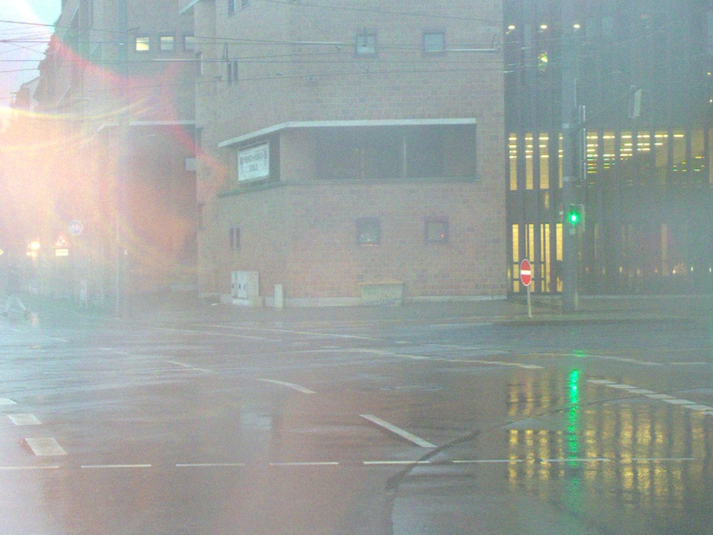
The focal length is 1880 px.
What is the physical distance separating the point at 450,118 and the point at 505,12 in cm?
417

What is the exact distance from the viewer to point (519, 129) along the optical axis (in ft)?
218

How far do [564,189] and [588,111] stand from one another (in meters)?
8.02

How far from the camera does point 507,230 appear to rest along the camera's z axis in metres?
66.6

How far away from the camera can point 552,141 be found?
218ft

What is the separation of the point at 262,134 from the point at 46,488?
208 ft

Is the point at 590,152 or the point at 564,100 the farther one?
the point at 564,100

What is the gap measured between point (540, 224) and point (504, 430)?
24.1 ft

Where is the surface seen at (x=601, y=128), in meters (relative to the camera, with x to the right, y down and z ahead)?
(7.59, -4.26, 58.46)

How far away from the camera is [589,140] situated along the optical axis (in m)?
58.7

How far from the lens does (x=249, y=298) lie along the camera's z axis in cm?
7373

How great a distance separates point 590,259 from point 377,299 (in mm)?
10652

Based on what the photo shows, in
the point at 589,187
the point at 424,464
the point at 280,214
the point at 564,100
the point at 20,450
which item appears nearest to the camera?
the point at 20,450

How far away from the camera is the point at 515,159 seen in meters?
66.5

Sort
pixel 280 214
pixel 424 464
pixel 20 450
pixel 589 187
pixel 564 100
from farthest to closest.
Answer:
pixel 280 214 > pixel 564 100 > pixel 589 187 > pixel 424 464 > pixel 20 450

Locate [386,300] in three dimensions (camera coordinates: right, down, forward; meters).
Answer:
(1.05, 1.16, 65.33)

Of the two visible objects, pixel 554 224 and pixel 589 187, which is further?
pixel 554 224

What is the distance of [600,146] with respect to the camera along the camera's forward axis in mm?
58371

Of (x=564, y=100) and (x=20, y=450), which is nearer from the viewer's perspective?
(x=20, y=450)

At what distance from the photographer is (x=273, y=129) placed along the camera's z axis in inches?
2809

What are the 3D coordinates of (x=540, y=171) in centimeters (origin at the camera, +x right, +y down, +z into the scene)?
(651, -337, 6692)

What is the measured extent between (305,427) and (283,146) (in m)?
10.6

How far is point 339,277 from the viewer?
66.8 meters
